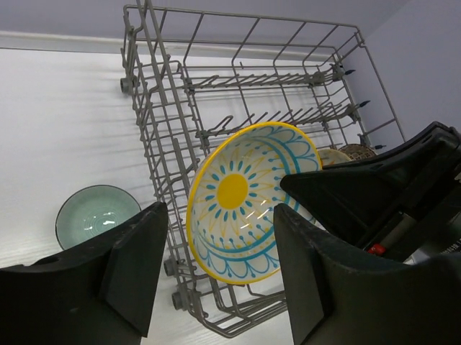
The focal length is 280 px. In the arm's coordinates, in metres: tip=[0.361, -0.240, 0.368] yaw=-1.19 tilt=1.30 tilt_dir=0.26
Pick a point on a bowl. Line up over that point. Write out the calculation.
Bowl: at (235, 190)
Spot straight below the gripper: (195, 225)
Error right in the image ≈ 0.039 m
Error up in the image ≈ 0.036 m
Image right, in the arm's axes = (cos(yaw), sin(yaw)) = (cos(-1.19), sin(-1.19)) = (0.372, -0.928)
Image up, in the arm's axes = (-sin(yaw), cos(yaw)) = (0.928, 0.372)
Move = error right * image right + error up * image up = 0.039 * (0.372, -0.928) + 0.036 * (0.928, 0.372) = (0.048, -0.023) m
New position = tip + move = (0.361, -0.240) + (0.048, -0.023) = (0.409, -0.263) m
Distance to move = sqrt(0.048^2 + (-0.023)^2) = 0.053 m
Lined up before moving (within 0.02 m)? 0.053 >= 0.02, so no
